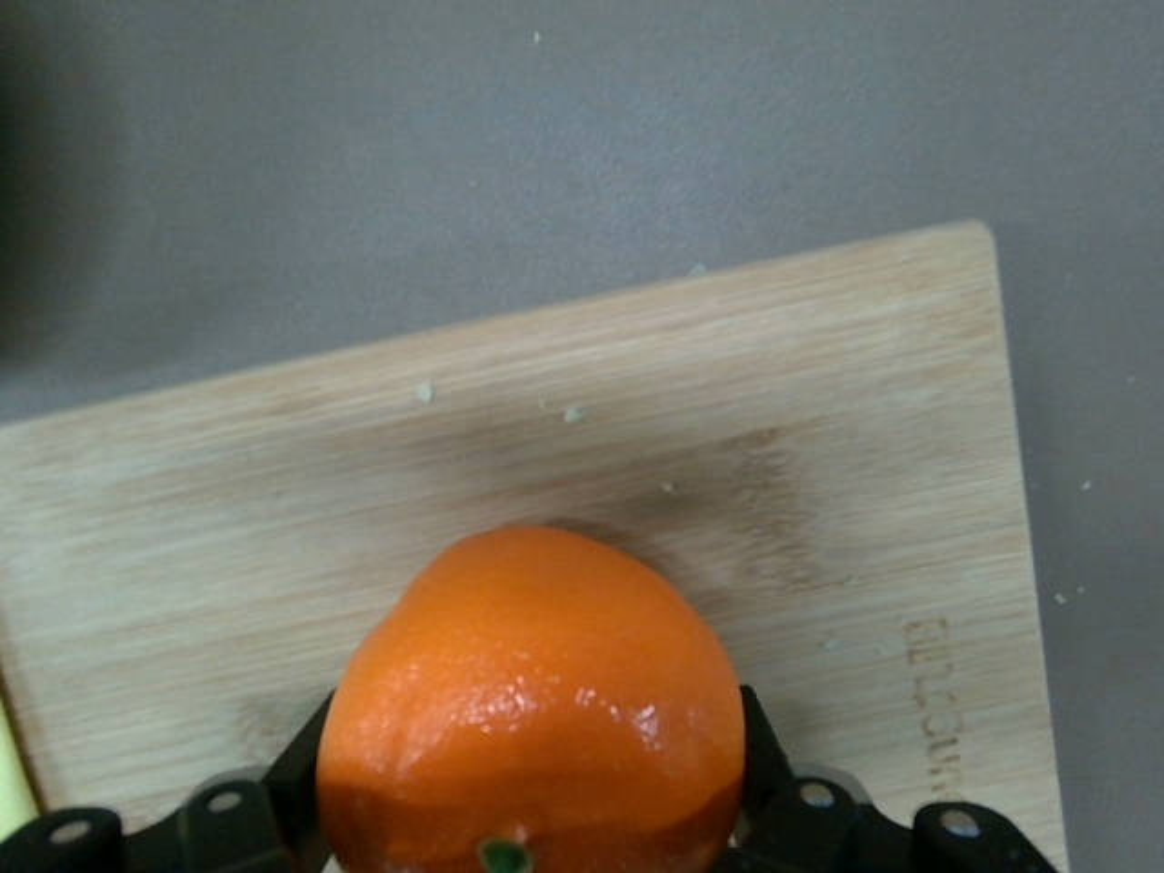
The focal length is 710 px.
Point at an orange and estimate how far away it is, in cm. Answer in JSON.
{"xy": [535, 717], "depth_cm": 10.5}
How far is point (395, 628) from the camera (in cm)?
11.8
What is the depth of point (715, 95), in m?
0.154
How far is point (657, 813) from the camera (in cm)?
10.7
